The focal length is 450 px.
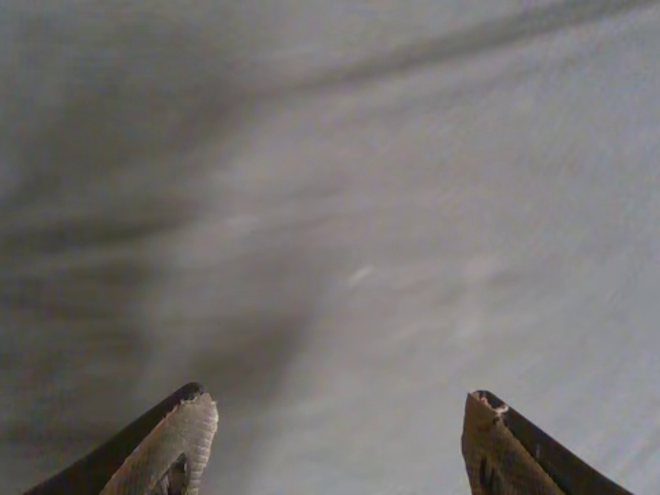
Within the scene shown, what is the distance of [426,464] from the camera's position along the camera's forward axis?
9.01 inches

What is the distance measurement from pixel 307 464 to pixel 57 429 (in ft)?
0.356

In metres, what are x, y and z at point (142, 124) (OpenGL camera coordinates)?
(-0.070, 0.046, -0.167)

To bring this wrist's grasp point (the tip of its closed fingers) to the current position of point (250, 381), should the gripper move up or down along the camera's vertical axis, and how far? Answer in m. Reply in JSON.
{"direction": "down", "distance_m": 0.025}

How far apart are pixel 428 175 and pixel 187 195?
0.102 meters

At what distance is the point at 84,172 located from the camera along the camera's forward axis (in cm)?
16.6

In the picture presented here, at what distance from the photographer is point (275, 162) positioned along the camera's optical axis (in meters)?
0.182

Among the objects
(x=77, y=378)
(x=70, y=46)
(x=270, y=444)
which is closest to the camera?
(x=70, y=46)

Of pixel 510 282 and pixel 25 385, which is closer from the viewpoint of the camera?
pixel 25 385

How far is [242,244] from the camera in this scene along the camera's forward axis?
0.185 meters

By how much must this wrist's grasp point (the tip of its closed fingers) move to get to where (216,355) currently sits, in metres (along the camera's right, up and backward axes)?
(-0.050, -0.012, -0.096)

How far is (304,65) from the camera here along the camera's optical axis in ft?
0.580

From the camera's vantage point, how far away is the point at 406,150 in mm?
193

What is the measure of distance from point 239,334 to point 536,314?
5.87 inches

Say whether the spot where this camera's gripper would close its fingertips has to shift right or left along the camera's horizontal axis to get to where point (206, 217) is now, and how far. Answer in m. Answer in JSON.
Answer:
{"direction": "left", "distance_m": 0.050}

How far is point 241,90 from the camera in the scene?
173 millimetres

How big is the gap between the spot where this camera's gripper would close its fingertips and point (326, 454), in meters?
0.136

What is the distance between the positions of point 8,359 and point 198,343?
0.230 ft

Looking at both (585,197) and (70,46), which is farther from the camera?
(585,197)

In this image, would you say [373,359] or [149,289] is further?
[373,359]

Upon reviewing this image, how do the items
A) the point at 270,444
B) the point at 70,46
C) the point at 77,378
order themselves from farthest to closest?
1. the point at 270,444
2. the point at 77,378
3. the point at 70,46

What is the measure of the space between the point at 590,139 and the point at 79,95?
224 millimetres

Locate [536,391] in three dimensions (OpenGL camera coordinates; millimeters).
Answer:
(112, -78, -237)

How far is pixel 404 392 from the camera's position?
21.7 centimetres

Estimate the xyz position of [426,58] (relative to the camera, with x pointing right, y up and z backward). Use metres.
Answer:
(0.041, 0.080, -0.187)

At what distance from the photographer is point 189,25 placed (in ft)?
0.540

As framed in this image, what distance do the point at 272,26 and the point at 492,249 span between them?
5.44 inches
